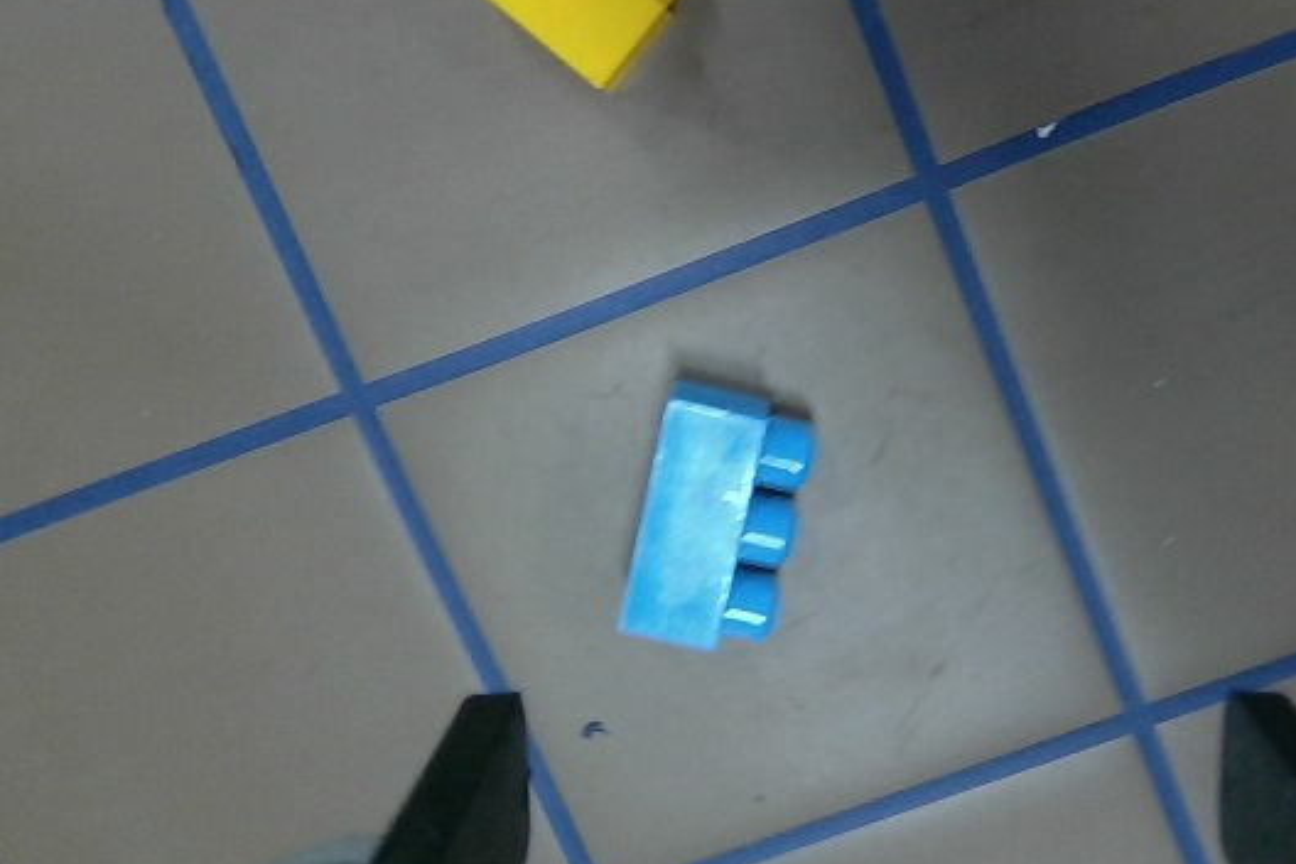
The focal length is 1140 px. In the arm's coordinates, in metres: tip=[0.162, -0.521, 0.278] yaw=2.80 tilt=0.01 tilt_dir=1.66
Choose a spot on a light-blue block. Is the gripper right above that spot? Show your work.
Light-blue block: at (717, 528)
Going straight down, the gripper lands at: (827, 365)
Gap right in the image ≈ -0.042 m
Gap up in the image ≈ -0.055 m
Image right, in the arm's axes = (cos(yaw), sin(yaw)) = (cos(2.80), sin(2.80)) = (-0.942, 0.335)
Image up, in the arm's axes = (-sin(yaw), cos(yaw)) = (-0.335, -0.942)
Move = gap right × image right + gap up × image up = -0.042 × (-0.942, 0.335) + (-0.055) × (-0.335, -0.942) = (0.058, 0.038) m
Target = tip + move = (0.162, -0.521) + (0.058, 0.038) = (0.220, -0.483) m
Distance to move = √(0.058² + 0.038²) = 0.069 m
Lined up (within 0.02 m)? 0.069 ≥ 0.02, so no
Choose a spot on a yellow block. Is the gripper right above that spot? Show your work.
Yellow block: at (592, 6)
Going straight down, the gripper lands at: (827, 365)
Gap right in the image ≈ -0.079 m
Gap up in the image ≈ 0.134 m
Image right, in the arm's axes = (cos(yaw), sin(yaw)) = (cos(2.80), sin(2.80)) = (-0.942, 0.335)
Image up, in the arm's axes = (-sin(yaw), cos(yaw)) = (-0.335, -0.942)
Move = gap right × image right + gap up × image up = -0.079 × (-0.942, 0.335) + 0.134 × (-0.335, -0.942) = (0.030, -0.153) m
Target = tip + move = (0.162, -0.521) + (0.030, -0.153) = (0.192, -0.674) m
Distance to move = √(0.030² + (-0.153)²) = 0.156 m
Lined up (within 0.02 m)? 0.156 ≥ 0.02, so no
